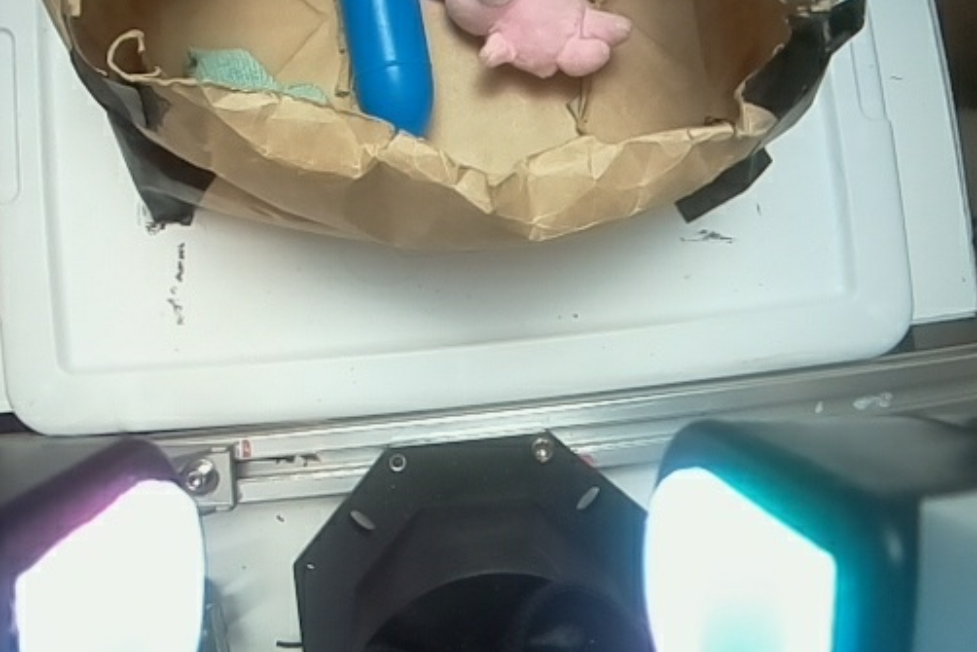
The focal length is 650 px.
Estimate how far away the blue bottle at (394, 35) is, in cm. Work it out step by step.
Physical size ≈ 3.2 cm
Edge pixels: (346, 45), (423, 30)
Size in pixels = √((423 - 346)² + (45 - 30)²) = 78 px
Distance from the camera = focal length · physical size / size in pixels = 650 · 3.2 / 78 = 26.7 cm
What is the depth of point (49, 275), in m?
0.285
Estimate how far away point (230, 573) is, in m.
0.280
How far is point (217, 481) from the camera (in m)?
0.276
